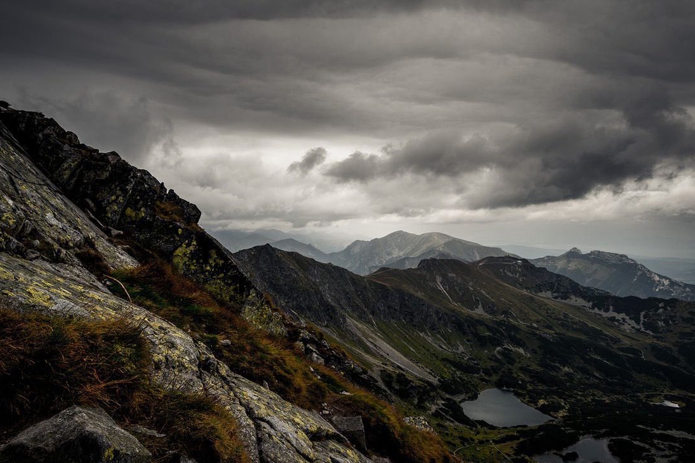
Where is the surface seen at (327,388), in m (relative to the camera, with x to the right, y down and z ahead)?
(-1.09, 8.43, 17.31)

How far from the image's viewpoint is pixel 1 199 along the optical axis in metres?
12.5

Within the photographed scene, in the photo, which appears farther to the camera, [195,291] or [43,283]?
[195,291]

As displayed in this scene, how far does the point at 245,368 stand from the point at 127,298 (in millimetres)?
5402

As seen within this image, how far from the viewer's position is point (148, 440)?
5.94 metres

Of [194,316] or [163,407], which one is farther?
[194,316]

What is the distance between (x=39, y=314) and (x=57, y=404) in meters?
2.33

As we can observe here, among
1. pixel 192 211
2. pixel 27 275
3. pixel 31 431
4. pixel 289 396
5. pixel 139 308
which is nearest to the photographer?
pixel 31 431

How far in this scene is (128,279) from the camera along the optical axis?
48.9ft

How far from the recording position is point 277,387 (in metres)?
13.7

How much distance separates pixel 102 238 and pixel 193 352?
38.4 feet

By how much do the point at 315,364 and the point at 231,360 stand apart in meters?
7.81

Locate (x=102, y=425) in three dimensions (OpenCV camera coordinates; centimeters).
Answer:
(-380, 302, 504)

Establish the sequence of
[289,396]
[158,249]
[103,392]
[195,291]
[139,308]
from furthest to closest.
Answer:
1. [158,249]
2. [195,291]
3. [289,396]
4. [139,308]
5. [103,392]

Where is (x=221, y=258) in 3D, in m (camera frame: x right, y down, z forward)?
(-9.36, 2.03, 24.44)

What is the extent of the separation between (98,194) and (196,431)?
73.2 ft

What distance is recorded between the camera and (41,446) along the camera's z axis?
4.42m

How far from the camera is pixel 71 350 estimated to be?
6071 mm

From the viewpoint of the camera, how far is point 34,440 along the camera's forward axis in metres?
4.46

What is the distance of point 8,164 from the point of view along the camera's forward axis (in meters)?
15.8

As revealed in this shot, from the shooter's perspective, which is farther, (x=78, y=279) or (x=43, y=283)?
(x=78, y=279)

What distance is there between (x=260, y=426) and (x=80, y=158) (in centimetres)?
2340

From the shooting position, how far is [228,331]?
1527 centimetres
